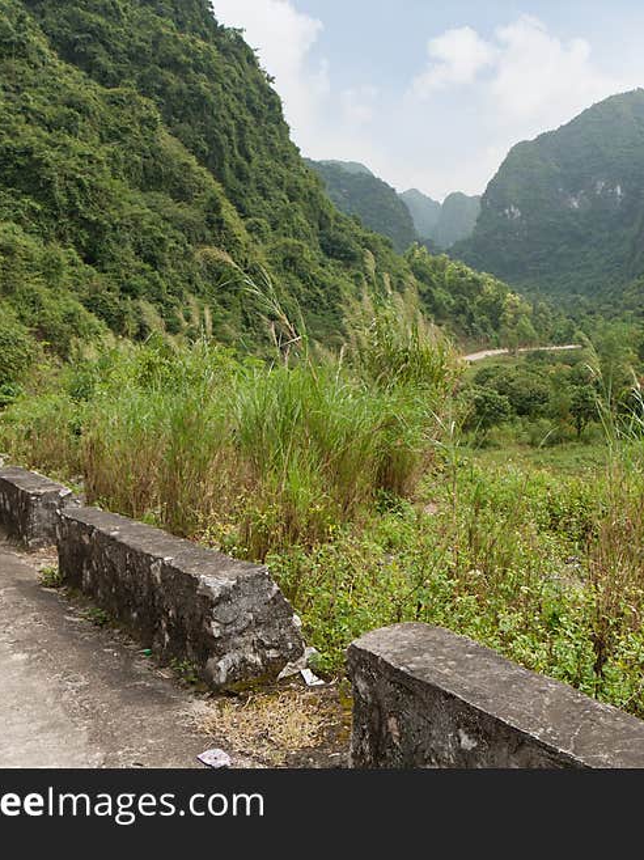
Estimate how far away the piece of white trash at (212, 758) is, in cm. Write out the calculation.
Edge pixels: (196, 758), (231, 758)
True size: about 10.1 cm
Size in pixels = 231 - 196 = 35 px
Focal length: about 740 px
Distance from the camera = focal length * true size / size in pixels = 740 * 10.1 / 35 = 213.5 cm
